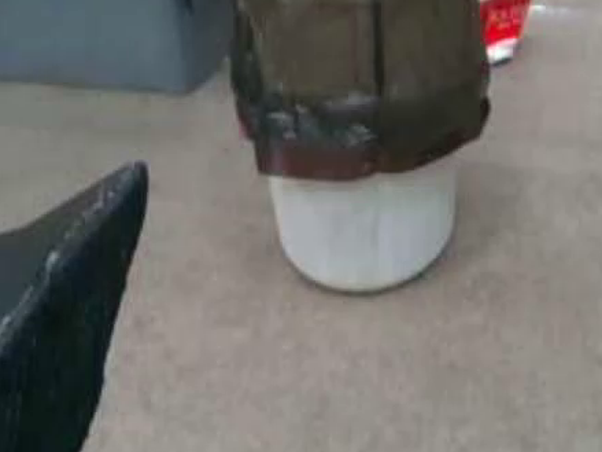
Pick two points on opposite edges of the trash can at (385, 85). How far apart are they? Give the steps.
Physical size ≈ 23.2 cm
Opposite edges: (236, 99), (488, 77)
Size in the image = √((488 - 236)² + (99 - 77)²) = 253 px
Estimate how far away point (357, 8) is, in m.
0.528
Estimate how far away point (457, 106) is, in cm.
60.1
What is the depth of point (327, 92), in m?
0.564
